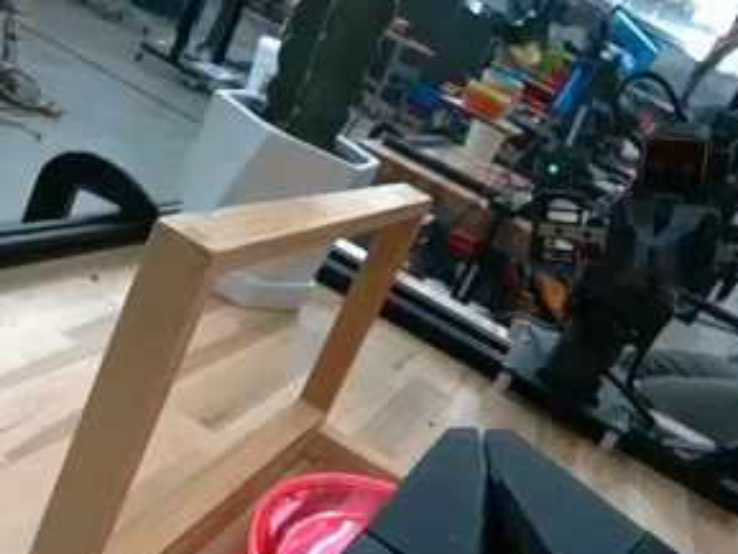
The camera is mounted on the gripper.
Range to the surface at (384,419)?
59.2 centimetres
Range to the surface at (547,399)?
74.7 centimetres
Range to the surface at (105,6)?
574.5 centimetres
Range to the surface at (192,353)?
56.1 centimetres
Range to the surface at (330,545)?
40.9 centimetres
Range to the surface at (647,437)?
72.9 centimetres
